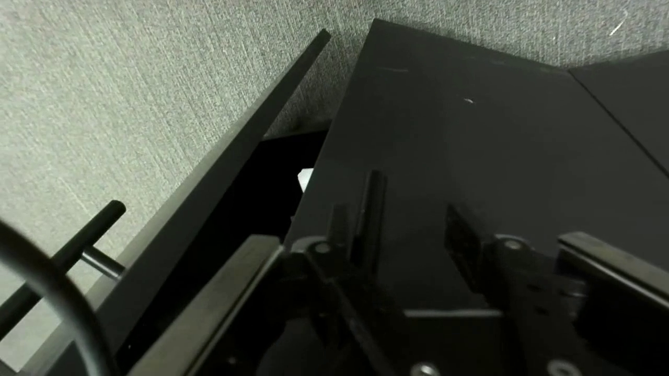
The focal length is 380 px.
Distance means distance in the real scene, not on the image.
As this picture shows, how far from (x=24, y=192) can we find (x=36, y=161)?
0.170 metres

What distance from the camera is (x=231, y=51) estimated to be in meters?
0.834

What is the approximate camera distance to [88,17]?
854mm

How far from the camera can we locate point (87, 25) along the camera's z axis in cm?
86.5

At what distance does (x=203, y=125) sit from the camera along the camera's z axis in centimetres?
95.4

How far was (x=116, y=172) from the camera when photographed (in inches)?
43.33

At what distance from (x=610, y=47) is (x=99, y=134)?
3.886 ft

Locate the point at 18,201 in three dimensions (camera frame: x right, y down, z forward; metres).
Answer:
(-1.047, 0.040, 1.262)

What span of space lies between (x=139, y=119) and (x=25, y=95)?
32.0 centimetres

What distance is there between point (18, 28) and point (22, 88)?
164 mm

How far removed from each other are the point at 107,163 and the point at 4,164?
1.203 ft

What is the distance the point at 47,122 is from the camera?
1.045m

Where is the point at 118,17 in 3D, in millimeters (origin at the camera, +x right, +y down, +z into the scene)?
(-477, -378, 840)

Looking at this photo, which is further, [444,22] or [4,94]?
[4,94]

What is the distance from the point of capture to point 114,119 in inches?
39.24

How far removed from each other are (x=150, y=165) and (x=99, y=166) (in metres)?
0.168

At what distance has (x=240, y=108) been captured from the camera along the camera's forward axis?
90.9 centimetres

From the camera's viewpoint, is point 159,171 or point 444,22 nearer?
point 444,22

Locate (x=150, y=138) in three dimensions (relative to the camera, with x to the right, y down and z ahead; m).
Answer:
(-0.488, -0.136, 1.006)

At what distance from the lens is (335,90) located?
83.8 cm
